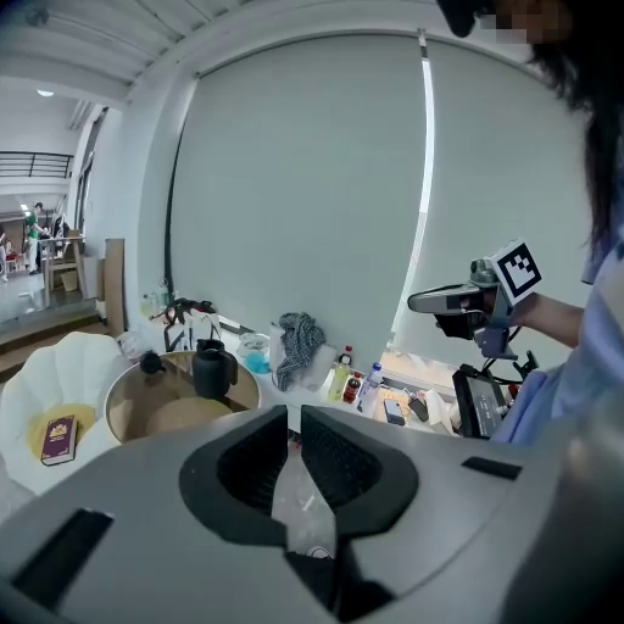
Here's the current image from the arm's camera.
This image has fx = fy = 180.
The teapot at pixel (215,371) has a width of 15.8 centimetres.
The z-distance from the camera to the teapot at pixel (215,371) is 58.0 centimetres.
